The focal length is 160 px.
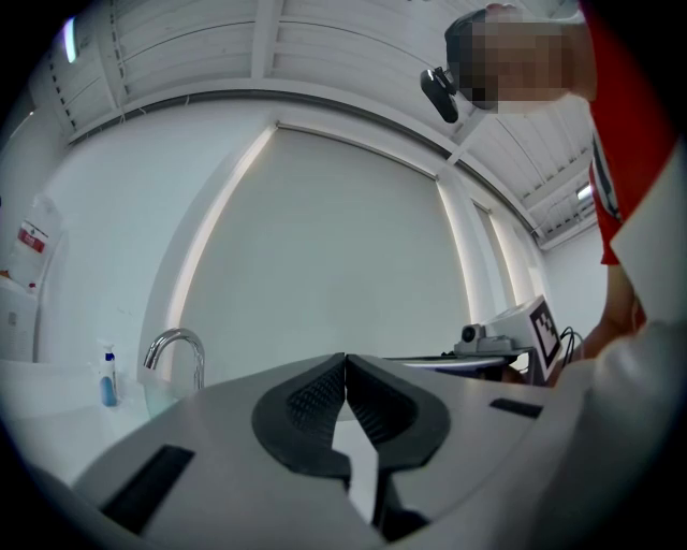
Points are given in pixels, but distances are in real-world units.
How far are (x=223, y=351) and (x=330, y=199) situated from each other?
2.829 ft

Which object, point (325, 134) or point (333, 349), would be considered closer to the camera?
point (333, 349)

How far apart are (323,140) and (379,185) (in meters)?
0.604

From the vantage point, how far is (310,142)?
1.007m

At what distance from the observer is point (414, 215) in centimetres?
103.1

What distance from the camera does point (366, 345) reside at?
24.90 inches

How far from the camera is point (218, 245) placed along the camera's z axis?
585 mm

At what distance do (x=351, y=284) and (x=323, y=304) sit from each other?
0.154 m

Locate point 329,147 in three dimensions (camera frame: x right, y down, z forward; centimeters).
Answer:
(-11.8, -95.7, 103.9)

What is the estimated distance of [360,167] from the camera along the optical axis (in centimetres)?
104.8

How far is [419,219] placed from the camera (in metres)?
1.031

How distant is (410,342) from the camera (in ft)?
2.284

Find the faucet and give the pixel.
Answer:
(178, 334)

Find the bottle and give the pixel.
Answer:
(108, 381)

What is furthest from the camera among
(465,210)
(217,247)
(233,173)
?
(465,210)

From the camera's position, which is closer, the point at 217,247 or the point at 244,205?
the point at 217,247

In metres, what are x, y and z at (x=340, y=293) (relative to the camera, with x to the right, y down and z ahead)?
(-0.016, 0.082, 0.677)

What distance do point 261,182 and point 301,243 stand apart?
45.1 centimetres

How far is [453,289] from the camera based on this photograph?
912mm
